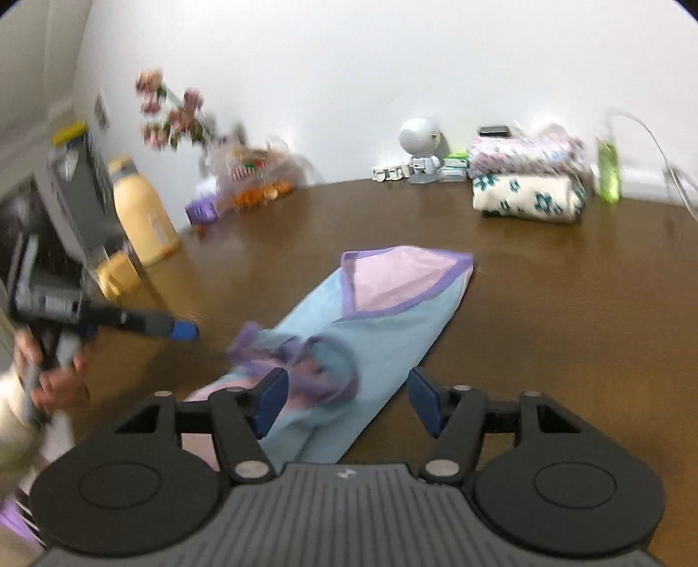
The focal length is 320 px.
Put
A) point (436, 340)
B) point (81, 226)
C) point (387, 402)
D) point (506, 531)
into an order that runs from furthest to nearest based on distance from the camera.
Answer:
1. point (81, 226)
2. point (436, 340)
3. point (387, 402)
4. point (506, 531)

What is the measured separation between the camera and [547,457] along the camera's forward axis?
53mm

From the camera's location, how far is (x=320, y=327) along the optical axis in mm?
308

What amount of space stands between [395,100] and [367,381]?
0.62 metres

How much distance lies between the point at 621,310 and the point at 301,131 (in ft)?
2.80

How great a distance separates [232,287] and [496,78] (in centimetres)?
59.1

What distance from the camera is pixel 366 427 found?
0.21 m

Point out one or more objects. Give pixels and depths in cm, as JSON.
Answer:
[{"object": "yellow flask", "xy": [140, 214], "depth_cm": 74.8}, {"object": "green bottle", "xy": [609, 162], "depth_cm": 33.6}]

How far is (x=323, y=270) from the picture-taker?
0.42 meters

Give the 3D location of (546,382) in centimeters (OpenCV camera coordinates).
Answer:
(13.4, 5.6, 19.1)

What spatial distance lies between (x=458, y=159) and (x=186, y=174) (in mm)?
1306

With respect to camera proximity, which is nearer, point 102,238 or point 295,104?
point 295,104

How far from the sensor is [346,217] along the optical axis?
56.8 cm

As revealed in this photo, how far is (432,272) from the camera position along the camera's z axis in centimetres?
33.1

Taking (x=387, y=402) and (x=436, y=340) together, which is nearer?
(x=387, y=402)

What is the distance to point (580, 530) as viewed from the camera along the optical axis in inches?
1.32

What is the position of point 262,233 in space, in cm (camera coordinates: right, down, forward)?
(-17.9, -13.6, 64.7)

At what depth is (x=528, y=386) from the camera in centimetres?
19.5
